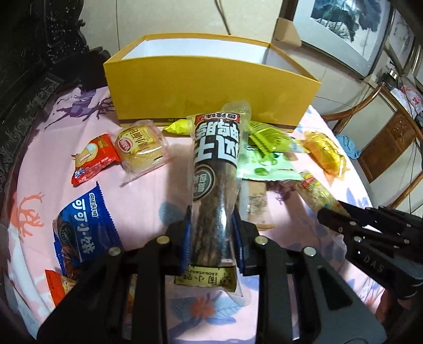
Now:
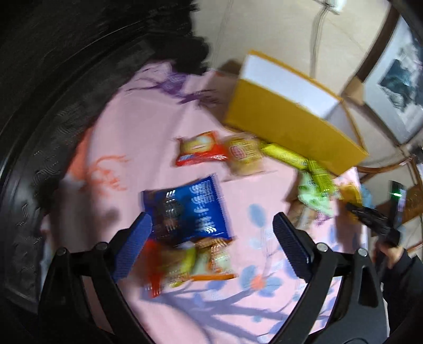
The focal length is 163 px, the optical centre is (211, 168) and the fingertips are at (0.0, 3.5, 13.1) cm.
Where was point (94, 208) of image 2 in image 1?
[25, 249]
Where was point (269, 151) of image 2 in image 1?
[174, 129]
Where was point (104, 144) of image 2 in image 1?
[24, 187]
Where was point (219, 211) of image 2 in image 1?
[103, 224]
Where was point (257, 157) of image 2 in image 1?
[148, 142]
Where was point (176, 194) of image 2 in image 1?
[64, 214]
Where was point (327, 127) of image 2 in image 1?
[241, 65]
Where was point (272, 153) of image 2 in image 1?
[179, 130]
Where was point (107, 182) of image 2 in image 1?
[30, 221]
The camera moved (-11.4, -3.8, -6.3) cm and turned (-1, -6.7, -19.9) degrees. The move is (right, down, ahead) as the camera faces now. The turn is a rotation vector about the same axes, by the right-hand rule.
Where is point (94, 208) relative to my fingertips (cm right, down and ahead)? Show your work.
Same point in image 1: (25, 249)
Lens distortion: too large to triangulate
Depth by eye: about 17.8 cm
Right of the camera: about -16.2 cm
Down from the camera: about 5.6 cm
Offset = (right, down, depth) - fingertips = (-16.2, 5.6, 17.8) - (0.0, 3.5, 13.1) = (-16.2, 2.1, 4.7) cm
Between the fingers? no
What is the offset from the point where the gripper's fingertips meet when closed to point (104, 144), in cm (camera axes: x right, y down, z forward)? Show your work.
Same point in image 1: (24, 187)
Lens distortion: too large to triangulate
Depth by eye: about 23.2 cm
Right of the camera: about -18.2 cm
Down from the camera: about -4.1 cm
Offset = (right, down, depth) - fingertips = (-18.2, -4.1, 23.2) - (0.0, 3.5, 13.1) = (-18.2, -7.6, 10.1) cm
Between the fingers? no
